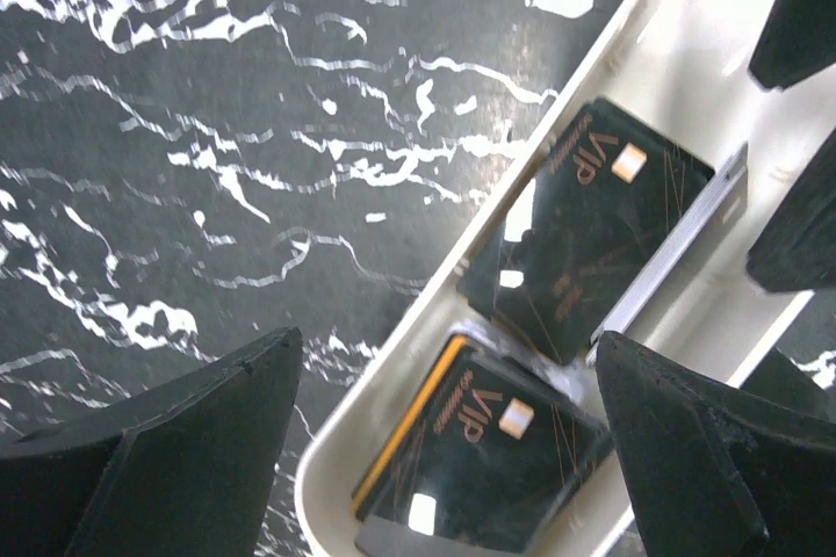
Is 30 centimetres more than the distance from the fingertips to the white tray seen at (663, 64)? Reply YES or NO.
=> YES.
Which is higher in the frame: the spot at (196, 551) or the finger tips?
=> The finger tips.
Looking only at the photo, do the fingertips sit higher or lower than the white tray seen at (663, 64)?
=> Lower.
